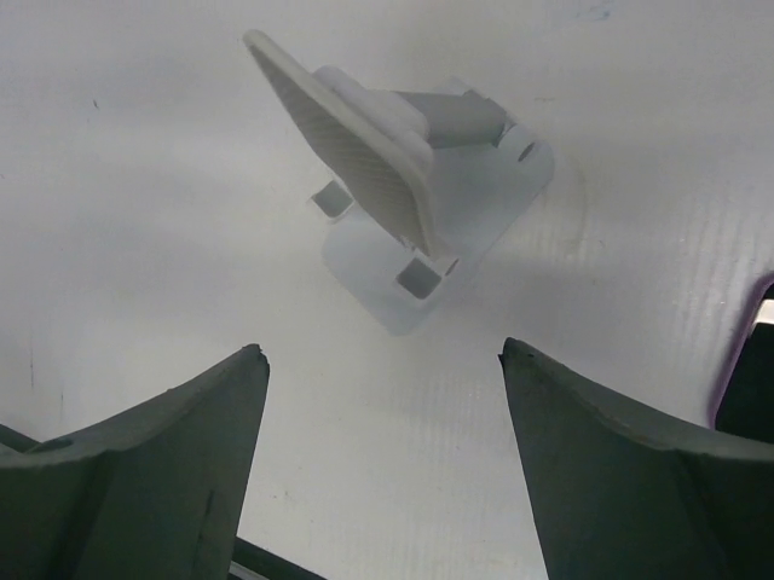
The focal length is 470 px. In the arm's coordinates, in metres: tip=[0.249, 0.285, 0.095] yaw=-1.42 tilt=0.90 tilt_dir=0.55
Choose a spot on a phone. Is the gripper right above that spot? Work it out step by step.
Phone: at (743, 410)
Going straight down, the gripper lands at: (463, 321)
Offset right in the picture ≈ 0.109 m
Offset up in the picture ≈ -0.028 m
Picture right, in the arm's axes = (cos(yaw), sin(yaw)) = (cos(-1.42), sin(-1.42)) = (0.150, -0.989)
Picture up, in the arm's axes = (-sin(yaw), cos(yaw)) = (0.989, 0.150)
Move = offset right × picture right + offset up × picture up = 0.109 × (0.150, -0.989) + (-0.028) × (0.989, 0.150) = (-0.011, -0.112) m
New position = tip + move = (0.249, 0.285) + (-0.011, -0.112) = (0.238, 0.173) m
Length of the move = √((-0.011)² + (-0.112)²) = 0.113 m
Lined up (within 0.02 m)? 0.113 ≥ 0.02, so no
